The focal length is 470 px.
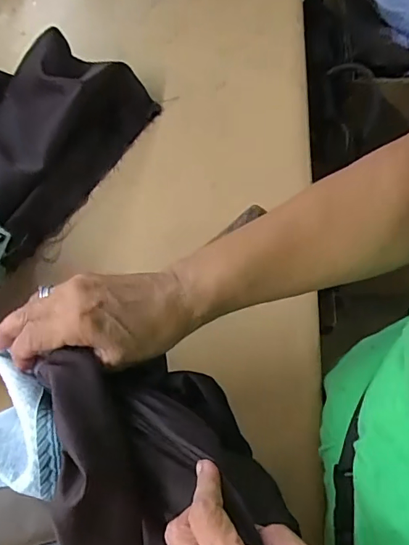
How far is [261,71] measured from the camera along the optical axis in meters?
0.565

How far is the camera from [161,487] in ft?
0.818

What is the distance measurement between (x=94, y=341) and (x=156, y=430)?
64 millimetres

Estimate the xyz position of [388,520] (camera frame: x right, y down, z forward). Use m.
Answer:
(0.098, 0.133, 0.237)

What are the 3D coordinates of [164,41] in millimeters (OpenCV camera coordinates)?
(-47, -249, 566)

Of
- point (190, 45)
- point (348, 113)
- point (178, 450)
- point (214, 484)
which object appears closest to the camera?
point (214, 484)

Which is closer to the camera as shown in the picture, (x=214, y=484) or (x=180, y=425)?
(x=214, y=484)

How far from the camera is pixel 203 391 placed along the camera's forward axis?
304 mm

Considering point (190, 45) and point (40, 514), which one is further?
point (190, 45)

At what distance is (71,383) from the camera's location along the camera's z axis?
0.848 ft

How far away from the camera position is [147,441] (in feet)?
0.845

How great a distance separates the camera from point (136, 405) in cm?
27.0

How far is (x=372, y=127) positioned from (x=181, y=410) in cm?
49.9

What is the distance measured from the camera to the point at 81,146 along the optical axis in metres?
0.483

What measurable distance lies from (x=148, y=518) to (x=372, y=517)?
0.407 feet

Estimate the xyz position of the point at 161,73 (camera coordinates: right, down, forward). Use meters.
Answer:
(-0.048, -0.210, 0.547)

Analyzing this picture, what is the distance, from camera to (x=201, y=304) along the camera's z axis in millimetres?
298

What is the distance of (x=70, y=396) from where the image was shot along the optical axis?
252 mm

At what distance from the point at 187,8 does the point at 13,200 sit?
0.323 m

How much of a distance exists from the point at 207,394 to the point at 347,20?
0.660 metres

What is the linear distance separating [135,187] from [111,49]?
0.175 metres

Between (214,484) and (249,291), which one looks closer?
(214,484)

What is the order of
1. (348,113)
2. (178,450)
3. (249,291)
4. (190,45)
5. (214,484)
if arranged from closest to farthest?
1. (214,484)
2. (178,450)
3. (249,291)
4. (190,45)
5. (348,113)
